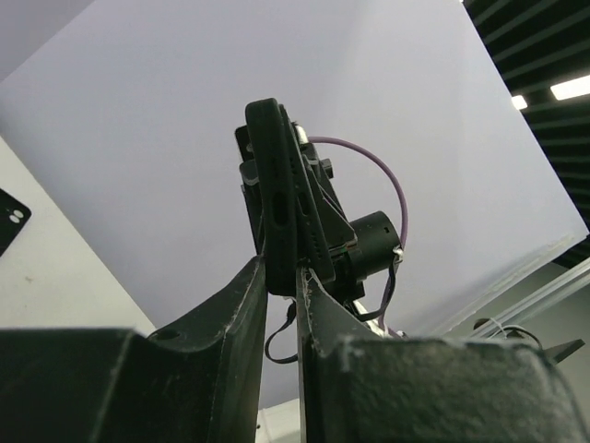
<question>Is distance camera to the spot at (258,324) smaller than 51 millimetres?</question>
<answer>no</answer>
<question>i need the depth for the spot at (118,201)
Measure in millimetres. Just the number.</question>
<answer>783</answer>
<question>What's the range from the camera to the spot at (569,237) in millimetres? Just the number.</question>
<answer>850</answer>
